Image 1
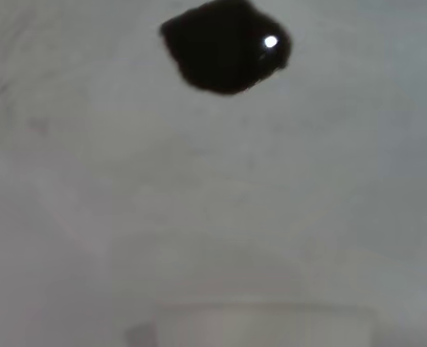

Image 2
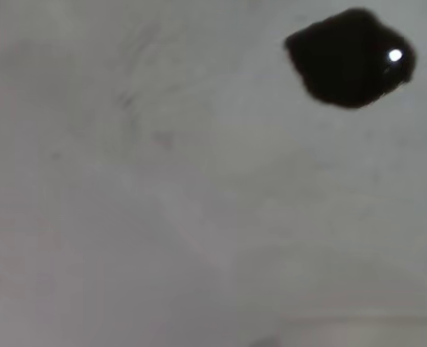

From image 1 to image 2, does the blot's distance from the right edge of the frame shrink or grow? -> Shrink.
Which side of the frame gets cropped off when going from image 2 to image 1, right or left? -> Left.
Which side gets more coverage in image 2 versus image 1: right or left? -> Left.
